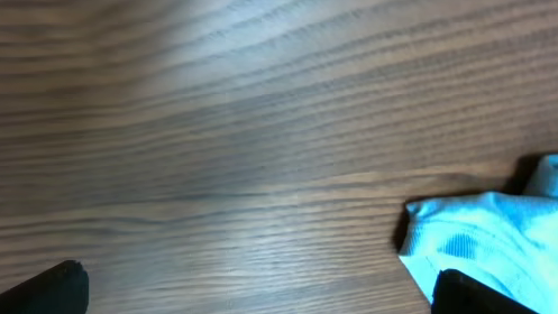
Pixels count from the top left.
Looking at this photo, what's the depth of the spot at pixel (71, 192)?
The depth is 176 millimeters.

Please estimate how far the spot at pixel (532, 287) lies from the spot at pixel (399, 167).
It comes to 152 millimeters.

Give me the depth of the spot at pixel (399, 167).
It's roughly 221 millimeters from the lens.

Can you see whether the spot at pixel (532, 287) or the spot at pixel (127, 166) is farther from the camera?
Probably the spot at pixel (532, 287).

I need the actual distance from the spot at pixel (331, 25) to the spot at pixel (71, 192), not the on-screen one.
About 154 millimeters, straight-line.

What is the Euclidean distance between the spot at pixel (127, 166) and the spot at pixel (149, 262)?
About 58 millimeters.

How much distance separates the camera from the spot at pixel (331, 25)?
Approximately 183 millimeters.

